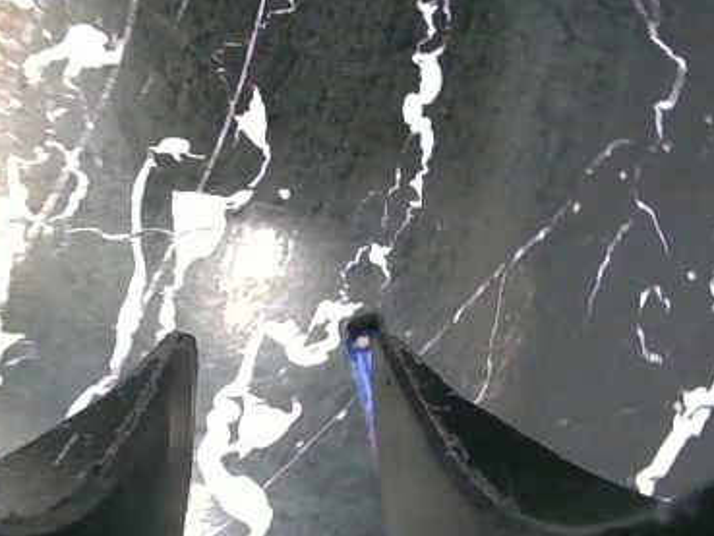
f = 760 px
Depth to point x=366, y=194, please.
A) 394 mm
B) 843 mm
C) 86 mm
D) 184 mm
D)
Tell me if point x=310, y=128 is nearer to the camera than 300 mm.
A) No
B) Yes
B)
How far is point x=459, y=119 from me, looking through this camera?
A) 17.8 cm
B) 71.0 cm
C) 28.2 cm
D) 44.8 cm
A)
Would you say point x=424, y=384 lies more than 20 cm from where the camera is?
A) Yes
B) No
B)
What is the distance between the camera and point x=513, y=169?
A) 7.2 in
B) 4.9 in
A)
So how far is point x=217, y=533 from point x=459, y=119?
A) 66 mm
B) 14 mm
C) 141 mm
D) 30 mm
C)
